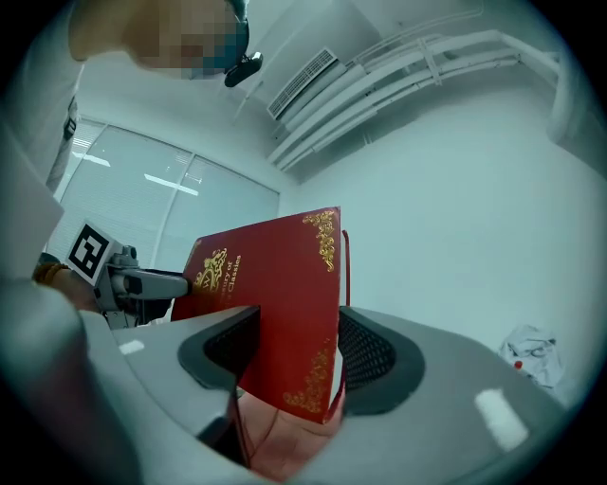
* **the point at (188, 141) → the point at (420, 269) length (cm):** 222.9
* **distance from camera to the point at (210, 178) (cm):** 118.6
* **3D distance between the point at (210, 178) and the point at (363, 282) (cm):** 164.0
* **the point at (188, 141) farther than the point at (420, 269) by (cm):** 30.1
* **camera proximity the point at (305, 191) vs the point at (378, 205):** point at (378, 205)
